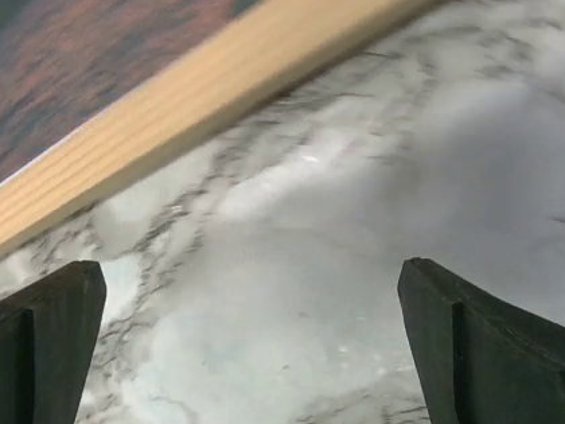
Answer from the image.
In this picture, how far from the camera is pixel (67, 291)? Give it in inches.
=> 4.7 inches.
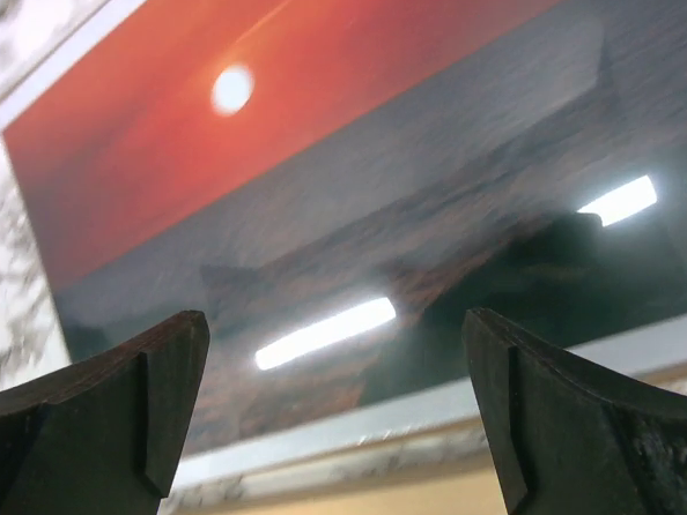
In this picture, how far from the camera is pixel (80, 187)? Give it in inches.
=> 12.2 inches.
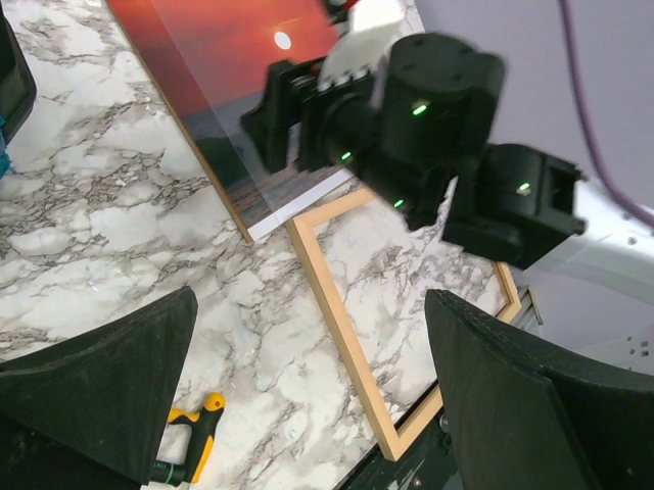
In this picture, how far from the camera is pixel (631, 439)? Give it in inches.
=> 2.1 inches.
